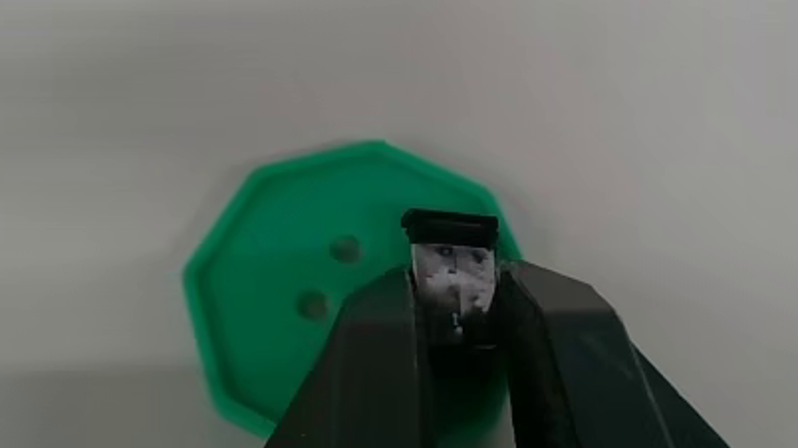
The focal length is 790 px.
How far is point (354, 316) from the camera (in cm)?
7.8
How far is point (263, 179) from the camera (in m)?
0.120
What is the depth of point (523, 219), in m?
0.121
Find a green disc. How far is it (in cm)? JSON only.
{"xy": [308, 230], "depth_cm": 11.5}
